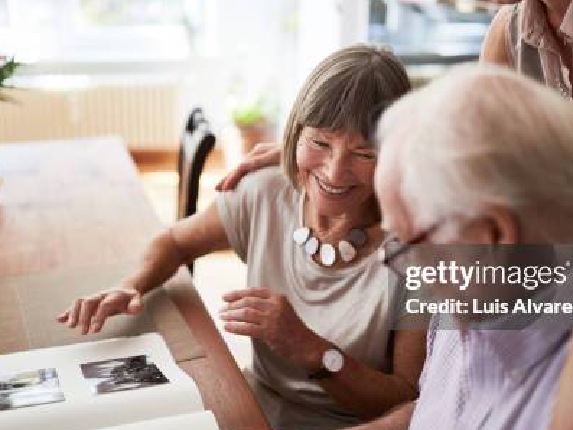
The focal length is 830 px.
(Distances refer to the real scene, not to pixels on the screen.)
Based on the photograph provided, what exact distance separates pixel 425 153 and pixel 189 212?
1.68 metres

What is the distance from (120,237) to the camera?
1908mm

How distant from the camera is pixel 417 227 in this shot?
782mm

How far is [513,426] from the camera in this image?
877 mm

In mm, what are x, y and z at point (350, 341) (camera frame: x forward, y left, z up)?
(1419, -108, -215)

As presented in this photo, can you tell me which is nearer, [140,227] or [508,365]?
[508,365]

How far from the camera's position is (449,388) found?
102 cm

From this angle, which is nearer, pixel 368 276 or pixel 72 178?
pixel 368 276

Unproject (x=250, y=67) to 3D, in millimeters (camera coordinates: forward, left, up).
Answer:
(5621, 245, 1004)

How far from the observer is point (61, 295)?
5.13 ft

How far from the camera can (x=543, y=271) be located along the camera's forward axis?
0.81 metres

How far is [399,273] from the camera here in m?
1.22

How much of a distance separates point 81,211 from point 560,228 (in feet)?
5.15

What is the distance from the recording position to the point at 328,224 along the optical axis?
151 centimetres

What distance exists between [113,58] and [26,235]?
3772 mm

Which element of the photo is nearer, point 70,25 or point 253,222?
point 253,222

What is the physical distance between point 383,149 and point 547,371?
11.3 inches

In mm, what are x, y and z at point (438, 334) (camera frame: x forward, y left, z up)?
(1110, -202, -159)

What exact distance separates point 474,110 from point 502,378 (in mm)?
331

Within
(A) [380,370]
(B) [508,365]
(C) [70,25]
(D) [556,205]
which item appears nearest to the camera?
(D) [556,205]

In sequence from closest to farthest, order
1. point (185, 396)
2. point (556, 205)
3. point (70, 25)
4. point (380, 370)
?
point (556, 205) < point (185, 396) < point (380, 370) < point (70, 25)

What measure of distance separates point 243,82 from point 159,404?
14.9 ft

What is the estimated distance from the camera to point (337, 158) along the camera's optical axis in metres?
1.39
